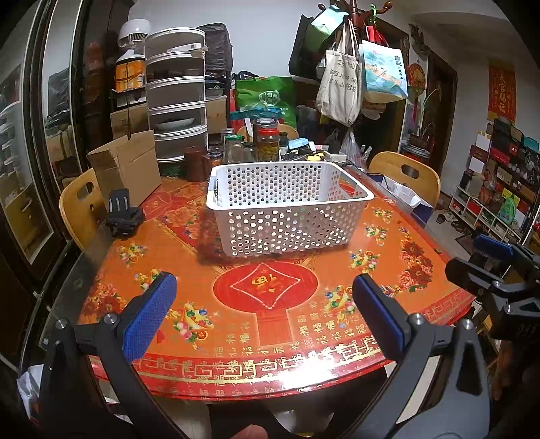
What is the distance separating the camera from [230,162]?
0.721 meters

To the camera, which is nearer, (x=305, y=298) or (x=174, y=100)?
(x=305, y=298)

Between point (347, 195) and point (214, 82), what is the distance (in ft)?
3.210

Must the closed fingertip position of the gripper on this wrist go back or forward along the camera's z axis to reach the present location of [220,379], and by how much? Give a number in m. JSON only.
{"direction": "forward", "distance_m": 0.072}

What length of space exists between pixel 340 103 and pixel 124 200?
103.3cm

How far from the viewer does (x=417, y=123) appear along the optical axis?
5.859 feet

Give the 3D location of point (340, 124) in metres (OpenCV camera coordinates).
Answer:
(0.454, -0.533, 1.099)

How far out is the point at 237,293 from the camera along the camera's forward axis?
1.081 ft

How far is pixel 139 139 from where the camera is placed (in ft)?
1.690

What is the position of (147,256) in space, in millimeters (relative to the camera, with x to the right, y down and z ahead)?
(-248, 91, 387)

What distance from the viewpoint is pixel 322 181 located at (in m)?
0.539

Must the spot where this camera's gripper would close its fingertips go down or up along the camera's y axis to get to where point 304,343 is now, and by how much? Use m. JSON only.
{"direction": "down", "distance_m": 0.152}

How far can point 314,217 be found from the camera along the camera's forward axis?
35.1 centimetres

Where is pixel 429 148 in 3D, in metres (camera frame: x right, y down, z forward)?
(1.886, -0.750, 1.735)

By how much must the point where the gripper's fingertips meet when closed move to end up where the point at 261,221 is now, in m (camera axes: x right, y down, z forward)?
(-0.005, -0.022, 0.207)

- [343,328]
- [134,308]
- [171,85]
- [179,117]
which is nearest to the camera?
[134,308]

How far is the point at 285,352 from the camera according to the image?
24.1cm

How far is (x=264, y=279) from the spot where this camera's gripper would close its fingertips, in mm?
240

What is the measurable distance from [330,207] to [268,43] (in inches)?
61.20

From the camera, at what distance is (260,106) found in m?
1.161

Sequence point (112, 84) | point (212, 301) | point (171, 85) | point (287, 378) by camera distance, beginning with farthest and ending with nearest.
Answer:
point (112, 84)
point (171, 85)
point (212, 301)
point (287, 378)

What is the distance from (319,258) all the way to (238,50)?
1.543 metres

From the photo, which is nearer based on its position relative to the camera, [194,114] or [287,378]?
[287,378]

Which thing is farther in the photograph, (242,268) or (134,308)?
(242,268)

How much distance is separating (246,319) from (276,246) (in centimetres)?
14.7

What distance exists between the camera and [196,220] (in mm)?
507

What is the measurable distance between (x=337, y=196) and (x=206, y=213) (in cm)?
33.9
